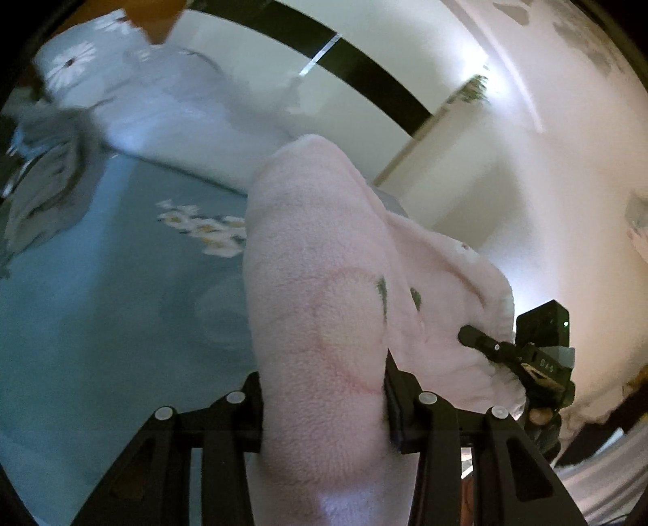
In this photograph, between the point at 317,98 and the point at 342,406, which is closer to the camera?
the point at 342,406

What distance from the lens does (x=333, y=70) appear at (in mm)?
1162

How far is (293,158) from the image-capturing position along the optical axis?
4.75 inches

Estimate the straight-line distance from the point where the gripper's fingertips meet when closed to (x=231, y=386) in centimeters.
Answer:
17.6

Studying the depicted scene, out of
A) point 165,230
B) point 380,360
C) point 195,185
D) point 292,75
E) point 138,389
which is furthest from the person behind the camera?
point 292,75

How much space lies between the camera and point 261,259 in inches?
3.83

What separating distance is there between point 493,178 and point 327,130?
1637mm

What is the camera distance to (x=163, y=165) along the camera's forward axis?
432mm

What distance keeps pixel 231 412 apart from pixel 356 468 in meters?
0.04

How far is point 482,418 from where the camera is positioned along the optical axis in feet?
0.23

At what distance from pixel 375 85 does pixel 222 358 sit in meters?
1.82

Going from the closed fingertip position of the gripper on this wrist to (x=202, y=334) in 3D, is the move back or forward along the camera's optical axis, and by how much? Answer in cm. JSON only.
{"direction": "forward", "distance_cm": 14.3}

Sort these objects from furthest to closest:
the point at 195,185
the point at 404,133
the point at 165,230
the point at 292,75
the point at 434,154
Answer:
1. the point at 434,154
2. the point at 404,133
3. the point at 292,75
4. the point at 195,185
5. the point at 165,230

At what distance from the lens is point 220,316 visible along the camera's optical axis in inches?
12.15

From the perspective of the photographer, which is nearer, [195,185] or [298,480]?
[298,480]

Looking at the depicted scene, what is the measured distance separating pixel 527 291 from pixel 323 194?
7.389ft

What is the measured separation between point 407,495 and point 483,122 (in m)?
2.67

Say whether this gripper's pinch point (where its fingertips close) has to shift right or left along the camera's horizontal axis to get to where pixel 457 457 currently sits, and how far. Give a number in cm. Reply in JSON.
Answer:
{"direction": "right", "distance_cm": 3.6}

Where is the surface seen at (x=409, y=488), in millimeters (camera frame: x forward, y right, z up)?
(69, 31, -76)

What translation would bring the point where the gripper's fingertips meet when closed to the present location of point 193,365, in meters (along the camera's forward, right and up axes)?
(0.109, -0.145, -0.052)

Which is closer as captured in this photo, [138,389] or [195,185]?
[138,389]

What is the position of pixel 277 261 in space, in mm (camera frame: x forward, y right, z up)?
(94, -18, 10)

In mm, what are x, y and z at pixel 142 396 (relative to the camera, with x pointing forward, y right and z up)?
(180, -178, -107)

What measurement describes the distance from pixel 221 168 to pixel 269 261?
1.732 ft

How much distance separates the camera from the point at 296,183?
111mm

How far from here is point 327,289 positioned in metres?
0.09

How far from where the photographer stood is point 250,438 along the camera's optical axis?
68 mm
